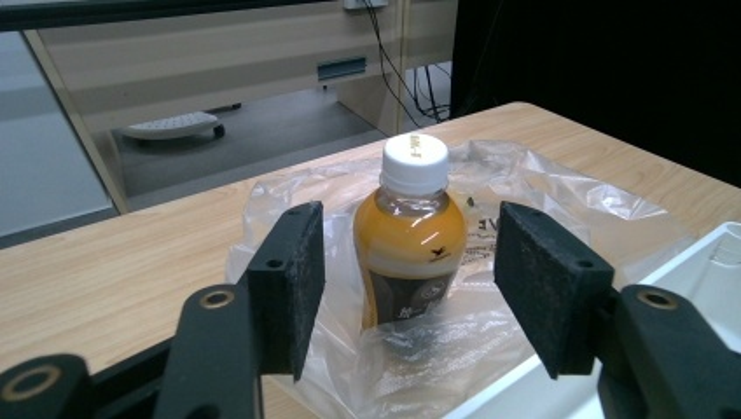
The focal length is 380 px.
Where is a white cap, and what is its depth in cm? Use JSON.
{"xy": [415, 152], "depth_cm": 16.8}
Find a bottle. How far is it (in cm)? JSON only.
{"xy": [408, 222], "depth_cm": 17.5}
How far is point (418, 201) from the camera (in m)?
0.173
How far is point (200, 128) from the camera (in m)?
1.724
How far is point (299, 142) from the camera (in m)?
1.783
